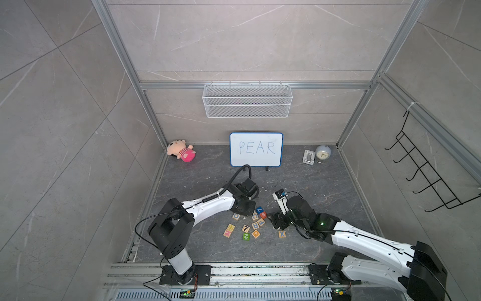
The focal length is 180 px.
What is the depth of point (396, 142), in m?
0.801
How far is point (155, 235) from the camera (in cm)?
47.1
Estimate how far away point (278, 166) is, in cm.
109.9
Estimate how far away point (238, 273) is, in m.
0.766
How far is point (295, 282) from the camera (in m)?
0.745
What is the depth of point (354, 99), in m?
1.019
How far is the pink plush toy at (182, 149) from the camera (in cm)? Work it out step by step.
Real size: about 19.1 cm
Edge pixels: (168, 143), (196, 155)
Size in the image = sqrt((196 - 168)^2 + (155 - 143)^2) = 30 px
Depth = focal length * real size / size in the image = 180 * 19.1 / 30 = 114.6 cm
